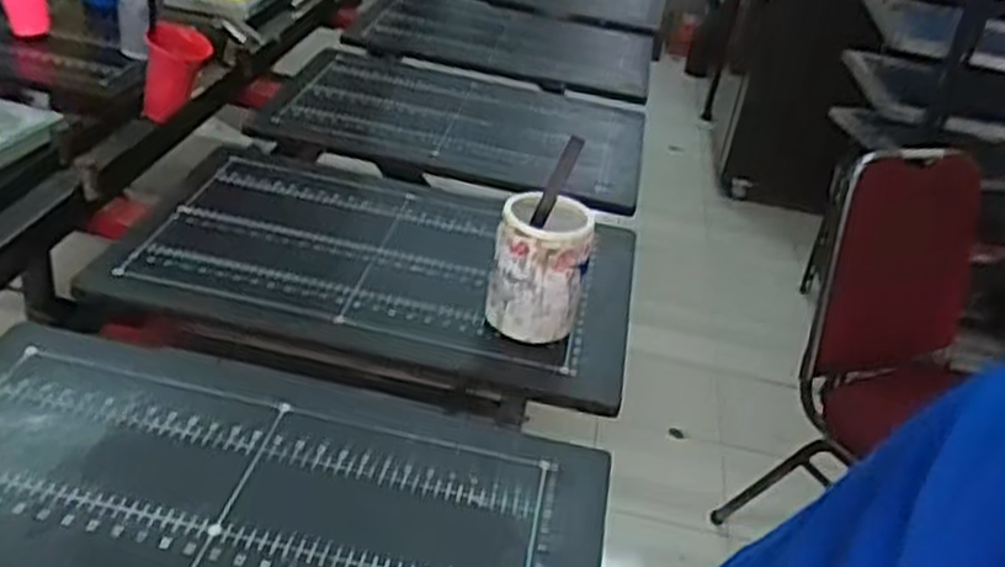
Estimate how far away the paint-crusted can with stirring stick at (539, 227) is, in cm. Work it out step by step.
Opposite edges: (572, 135), (522, 343)
True size ≈ 23.6 cm
Size in pixels = sqrt((572 - 522)^2 + (343 - 135)^2) = 214 px
Focal length ≈ 960 px
Depth = focal length * true size / size in pixels = 960 * 23.6 / 214 = 105.9 cm
